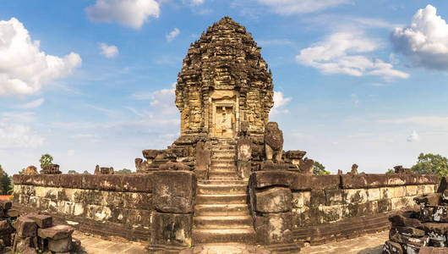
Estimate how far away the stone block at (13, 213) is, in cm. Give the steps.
Opposite edges: (6, 213), (19, 213)
Physical size ≈ 29.5 cm
Apparent size = 19 − 6 = 13 px
Focal length ≈ 270 px
Distance from the camera = focal length × physical size ÷ apparent size = 270 × 29.5 ÷ 13 = 612.7 cm
